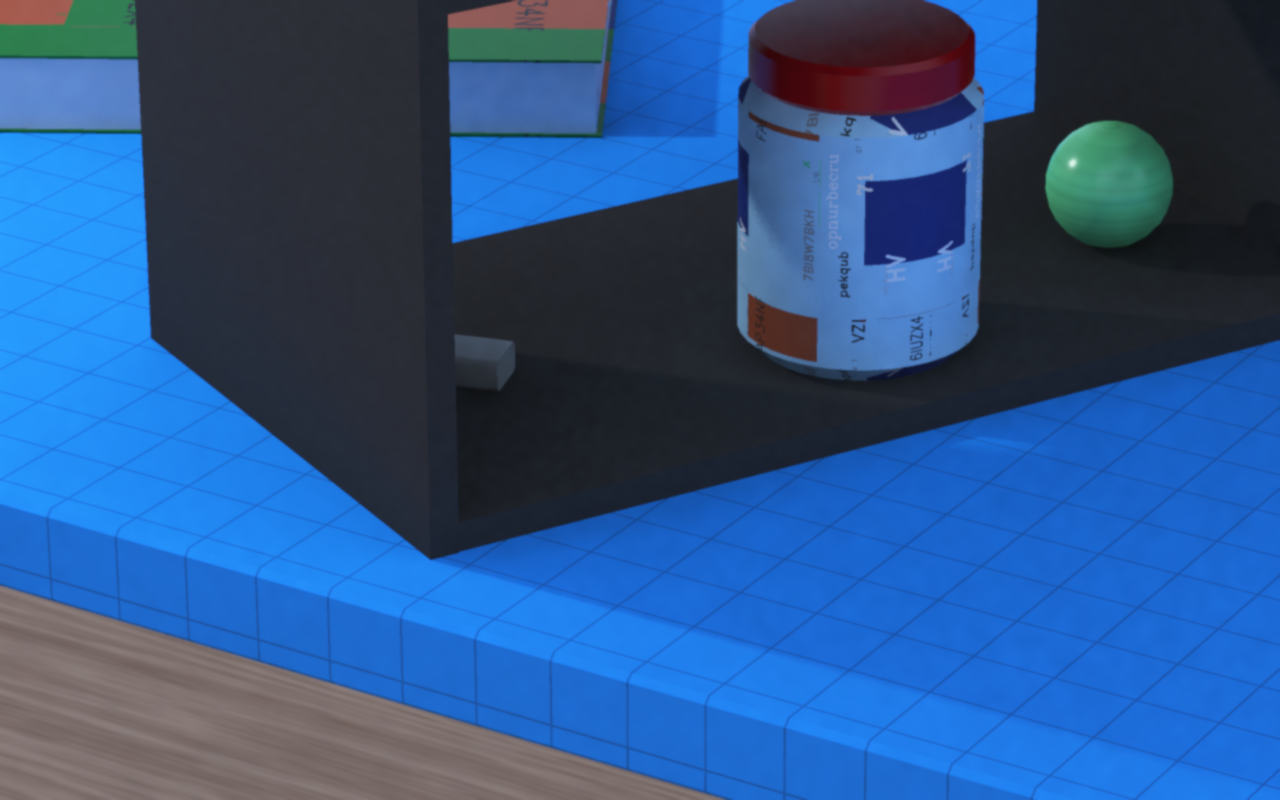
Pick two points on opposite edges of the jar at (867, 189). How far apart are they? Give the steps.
Physical size ≈ 7.2 cm
Opposite edges: (738, 189), (981, 190)
Size in the image = √((981 − 738)² + (190 − 189)²) = 243 px
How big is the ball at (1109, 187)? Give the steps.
Physical size ≈ 3.9 cm
Opposite edges: (1109, 121), (1109, 247)
Size in the image = 247 − 121 = 126 px
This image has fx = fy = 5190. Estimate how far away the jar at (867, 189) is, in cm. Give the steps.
Depth = focal length × physical size / size in the image = 5190 × 7.2 / 243 = 153.8 cm
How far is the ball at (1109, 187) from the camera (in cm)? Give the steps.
Depth = focal length × physical size / size in the image = 5190 × 3.9 / 126 = 160.6 cm
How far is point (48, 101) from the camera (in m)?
1.750
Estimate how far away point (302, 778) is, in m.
3.232
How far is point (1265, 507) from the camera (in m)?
1.483
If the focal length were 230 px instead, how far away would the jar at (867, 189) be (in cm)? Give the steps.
Depth = focal length × physical size / size in the image = 230 × 7.2 / 243 = 6.8 cm
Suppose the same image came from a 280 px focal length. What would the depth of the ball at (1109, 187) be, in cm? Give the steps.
Depth = focal length × physical size / size in the image = 280 × 3.9 / 126 = 8.7 cm
